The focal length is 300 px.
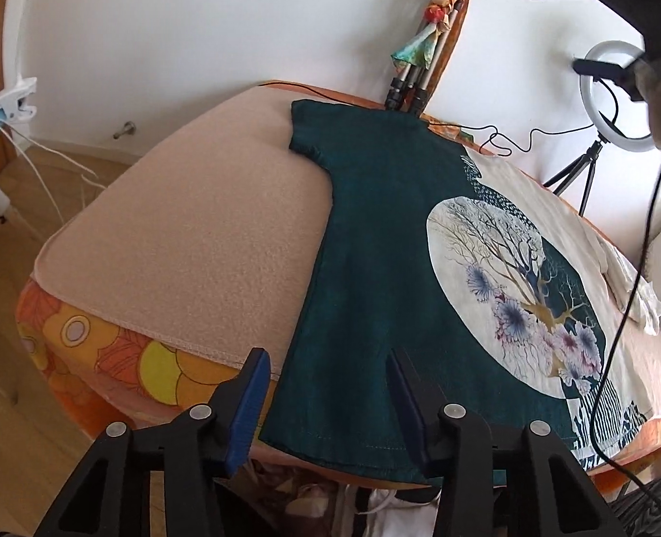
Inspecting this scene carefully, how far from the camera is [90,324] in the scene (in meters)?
0.135

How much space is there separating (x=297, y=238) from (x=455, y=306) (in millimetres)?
130

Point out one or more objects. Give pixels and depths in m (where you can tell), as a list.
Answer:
- black cable [625, 319]
- peach towel [200, 246]: 0.192 m

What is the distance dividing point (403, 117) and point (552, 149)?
1.358 feet

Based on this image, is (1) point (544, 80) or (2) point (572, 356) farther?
(1) point (544, 80)

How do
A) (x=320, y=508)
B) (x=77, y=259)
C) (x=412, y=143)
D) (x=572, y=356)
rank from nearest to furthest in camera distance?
(x=77, y=259) → (x=572, y=356) → (x=320, y=508) → (x=412, y=143)

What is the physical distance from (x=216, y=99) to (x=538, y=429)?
0.769m

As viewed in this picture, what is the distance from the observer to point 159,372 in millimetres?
135

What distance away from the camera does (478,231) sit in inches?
11.78

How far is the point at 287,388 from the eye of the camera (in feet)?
0.465

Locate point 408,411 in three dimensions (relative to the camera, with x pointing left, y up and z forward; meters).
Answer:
(-0.024, -0.043, 0.080)

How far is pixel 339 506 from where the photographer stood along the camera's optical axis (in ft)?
1.094

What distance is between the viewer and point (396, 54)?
0.416m

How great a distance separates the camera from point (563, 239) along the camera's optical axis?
0.389 m

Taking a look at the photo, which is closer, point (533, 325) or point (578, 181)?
point (533, 325)

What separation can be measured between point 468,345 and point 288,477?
13.20 inches

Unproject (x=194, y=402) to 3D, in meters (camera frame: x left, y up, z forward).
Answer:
(0.070, -0.068, 0.130)

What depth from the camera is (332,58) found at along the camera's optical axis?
50.5cm
